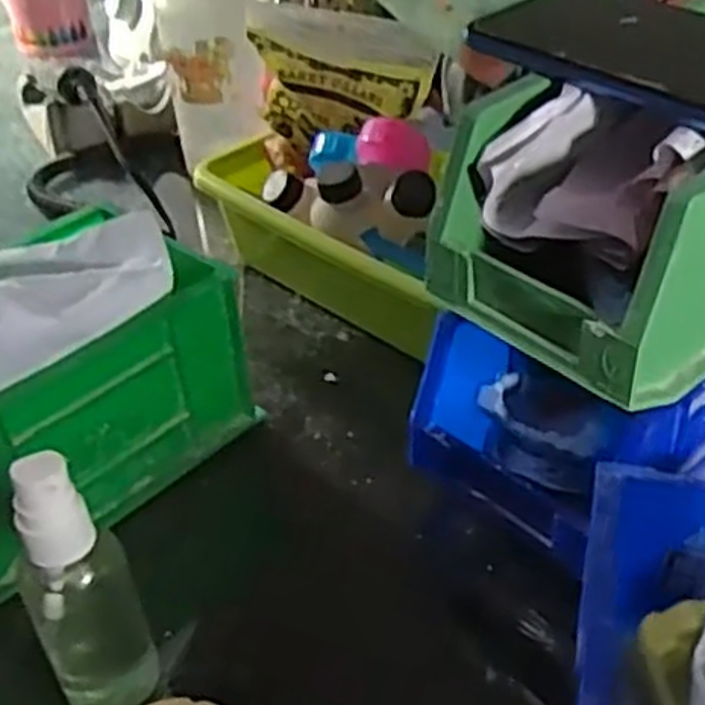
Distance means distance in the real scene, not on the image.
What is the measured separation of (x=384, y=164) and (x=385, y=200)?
0.060 feet

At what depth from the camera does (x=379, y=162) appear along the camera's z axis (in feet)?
1.591

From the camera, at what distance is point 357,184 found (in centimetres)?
48.9

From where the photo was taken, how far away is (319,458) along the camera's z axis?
45.5 centimetres

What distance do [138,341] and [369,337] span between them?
6.11 inches

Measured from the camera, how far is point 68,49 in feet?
2.770

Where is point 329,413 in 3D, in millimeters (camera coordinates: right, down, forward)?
(-10, 30, 477)

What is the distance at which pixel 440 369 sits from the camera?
39.3cm

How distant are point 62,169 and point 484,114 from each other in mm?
414

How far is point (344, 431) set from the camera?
0.467 m

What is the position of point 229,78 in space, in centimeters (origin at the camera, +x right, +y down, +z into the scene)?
(-7.5, -17.0, 61.4)

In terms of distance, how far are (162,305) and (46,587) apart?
12.7cm

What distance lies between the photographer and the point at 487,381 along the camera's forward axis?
40.7cm

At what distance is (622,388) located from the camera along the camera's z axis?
1.026ft

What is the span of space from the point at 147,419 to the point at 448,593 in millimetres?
147

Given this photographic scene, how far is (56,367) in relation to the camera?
14.82 inches

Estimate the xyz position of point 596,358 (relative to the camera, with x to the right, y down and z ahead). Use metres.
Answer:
(0.081, 0.002, 0.318)

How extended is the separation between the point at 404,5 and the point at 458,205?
0.870 ft
